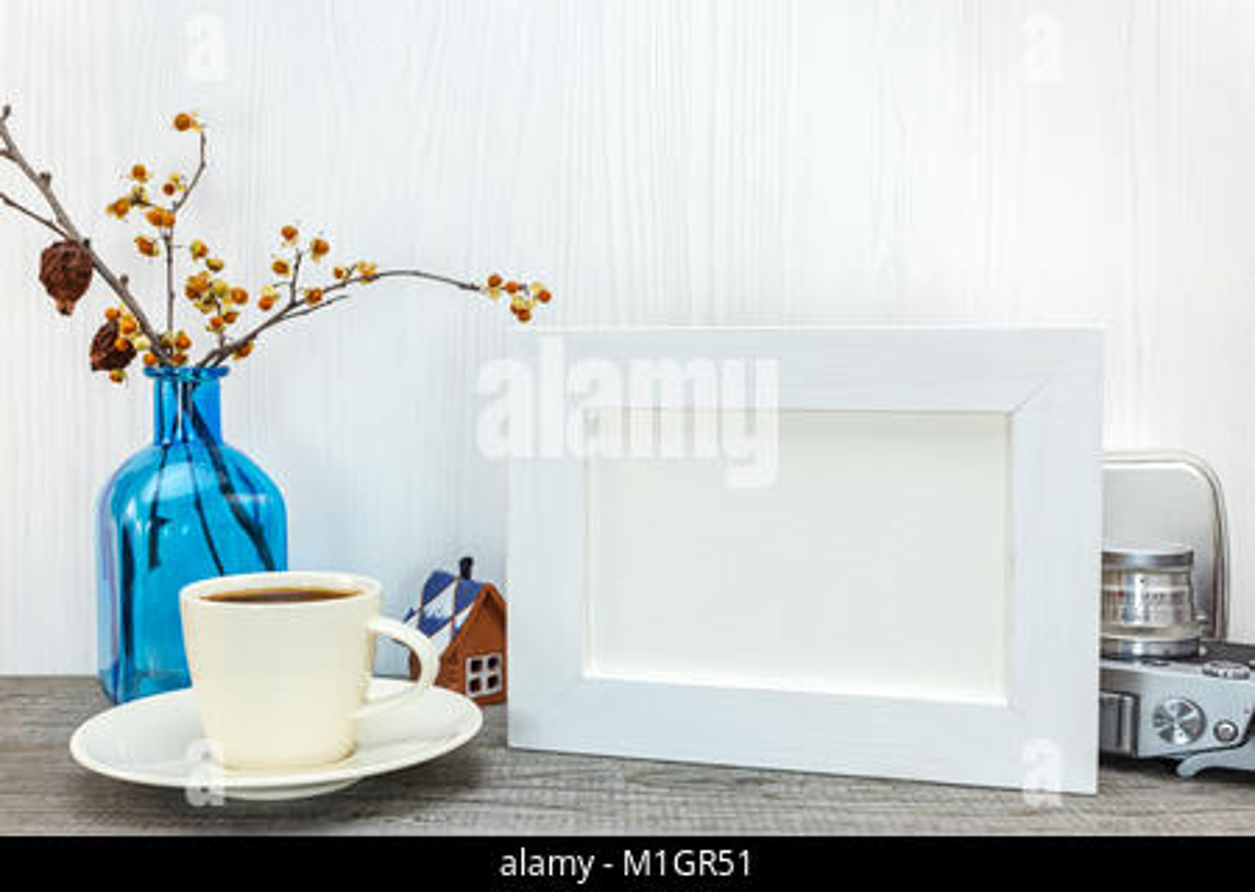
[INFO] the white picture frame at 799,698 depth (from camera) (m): 0.64
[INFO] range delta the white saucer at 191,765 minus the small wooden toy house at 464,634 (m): -0.10
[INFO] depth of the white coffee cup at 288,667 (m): 0.61
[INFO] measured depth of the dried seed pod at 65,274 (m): 0.71
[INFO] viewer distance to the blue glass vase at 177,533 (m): 0.72
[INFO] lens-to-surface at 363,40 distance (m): 0.77
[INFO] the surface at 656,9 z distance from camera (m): 0.76
